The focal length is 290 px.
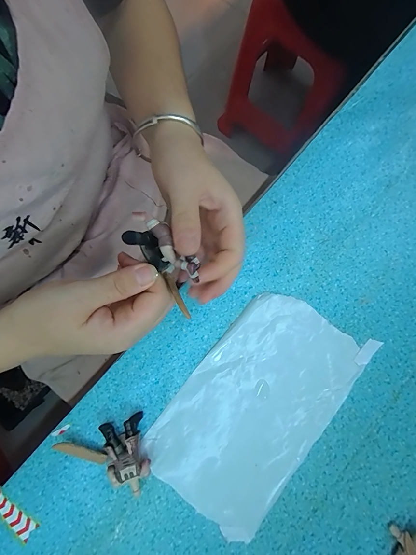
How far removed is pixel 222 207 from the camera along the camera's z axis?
0.731 ft

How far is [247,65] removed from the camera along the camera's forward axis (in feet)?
2.67

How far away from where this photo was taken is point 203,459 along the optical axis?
9.80 inches

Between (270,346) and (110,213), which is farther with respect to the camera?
(110,213)

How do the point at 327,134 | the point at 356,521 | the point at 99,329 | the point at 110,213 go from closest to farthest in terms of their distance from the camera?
the point at 99,329, the point at 356,521, the point at 327,134, the point at 110,213

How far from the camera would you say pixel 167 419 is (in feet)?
0.85

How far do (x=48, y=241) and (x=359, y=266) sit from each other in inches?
11.97

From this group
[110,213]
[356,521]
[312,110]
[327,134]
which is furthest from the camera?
[312,110]

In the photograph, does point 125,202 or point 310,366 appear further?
point 125,202

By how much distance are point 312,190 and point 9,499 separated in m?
0.39

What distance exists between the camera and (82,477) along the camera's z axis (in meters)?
0.25

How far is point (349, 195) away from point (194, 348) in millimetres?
220

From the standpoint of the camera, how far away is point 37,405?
2.997 ft

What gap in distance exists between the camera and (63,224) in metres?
0.29

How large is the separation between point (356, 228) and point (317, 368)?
0.467ft

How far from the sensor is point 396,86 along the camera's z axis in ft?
1.04

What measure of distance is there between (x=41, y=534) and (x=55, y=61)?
364 mm

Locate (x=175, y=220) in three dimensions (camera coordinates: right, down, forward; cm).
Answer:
(-2.2, -3.9, 20.0)

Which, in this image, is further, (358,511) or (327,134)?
(327,134)

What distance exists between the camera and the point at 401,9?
1.638 ft

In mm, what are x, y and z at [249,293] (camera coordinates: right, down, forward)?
(40, 15, 281)

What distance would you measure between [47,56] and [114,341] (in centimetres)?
19.6

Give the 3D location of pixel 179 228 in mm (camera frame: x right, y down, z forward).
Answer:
(-19, -34, 199)
